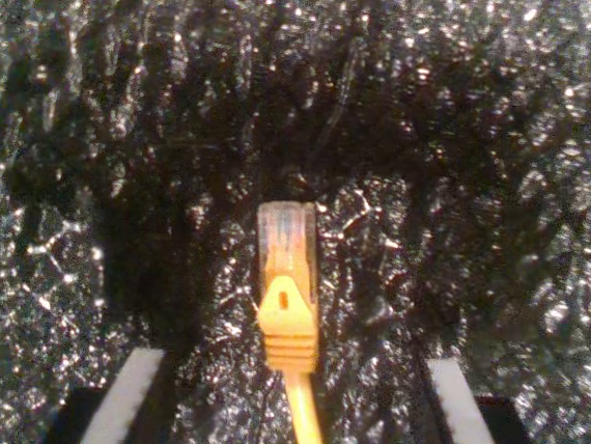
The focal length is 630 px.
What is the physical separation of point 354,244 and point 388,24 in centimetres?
4.8

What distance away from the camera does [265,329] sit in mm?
137

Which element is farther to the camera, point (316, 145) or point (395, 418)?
point (395, 418)

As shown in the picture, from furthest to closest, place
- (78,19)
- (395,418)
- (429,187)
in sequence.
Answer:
(395,418), (429,187), (78,19)

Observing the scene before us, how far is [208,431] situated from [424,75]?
0.339 feet

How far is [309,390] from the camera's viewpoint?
0.151 metres

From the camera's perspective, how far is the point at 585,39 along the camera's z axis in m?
0.128

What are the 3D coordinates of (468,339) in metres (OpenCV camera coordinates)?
(0.043, 0.029, 0.157)

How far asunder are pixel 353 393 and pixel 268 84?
0.083 metres

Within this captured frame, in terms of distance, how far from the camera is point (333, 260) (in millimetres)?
144

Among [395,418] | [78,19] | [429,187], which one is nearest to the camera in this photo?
[78,19]

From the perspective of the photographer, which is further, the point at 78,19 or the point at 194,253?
the point at 194,253

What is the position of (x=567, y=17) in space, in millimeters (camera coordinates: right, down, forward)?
(54, -40, 125)

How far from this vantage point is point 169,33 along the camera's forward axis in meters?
0.120

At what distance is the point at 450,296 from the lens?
150 mm

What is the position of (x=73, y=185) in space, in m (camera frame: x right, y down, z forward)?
(-0.046, -0.008, 0.131)

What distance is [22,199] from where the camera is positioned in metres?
0.131

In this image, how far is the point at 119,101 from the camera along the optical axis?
4.88 inches

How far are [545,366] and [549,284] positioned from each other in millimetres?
25

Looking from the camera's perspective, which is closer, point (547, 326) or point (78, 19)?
point (78, 19)

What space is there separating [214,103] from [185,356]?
0.207 feet

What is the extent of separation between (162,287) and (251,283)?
0.066 ft

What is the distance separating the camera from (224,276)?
14.4 centimetres
